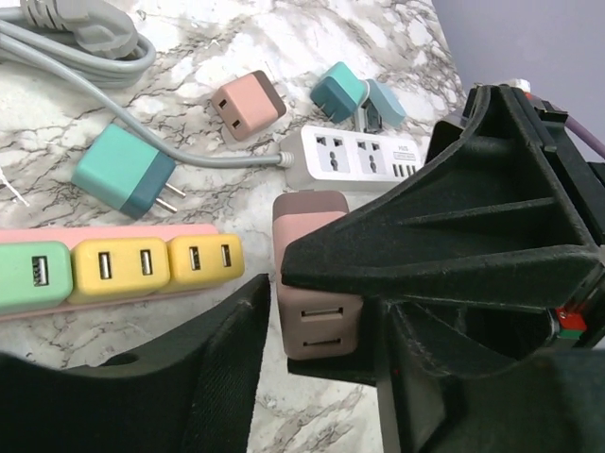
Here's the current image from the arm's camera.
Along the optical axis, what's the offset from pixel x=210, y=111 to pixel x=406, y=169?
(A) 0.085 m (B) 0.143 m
A
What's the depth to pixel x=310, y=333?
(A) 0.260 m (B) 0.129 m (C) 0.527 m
B
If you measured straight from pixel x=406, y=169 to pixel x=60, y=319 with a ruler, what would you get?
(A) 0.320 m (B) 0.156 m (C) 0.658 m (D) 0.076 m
A
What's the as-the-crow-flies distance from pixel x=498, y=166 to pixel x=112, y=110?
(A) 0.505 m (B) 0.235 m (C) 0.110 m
B
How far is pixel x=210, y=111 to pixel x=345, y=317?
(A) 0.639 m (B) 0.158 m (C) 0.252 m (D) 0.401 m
C
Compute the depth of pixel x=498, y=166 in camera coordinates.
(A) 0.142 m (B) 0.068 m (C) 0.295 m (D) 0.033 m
A
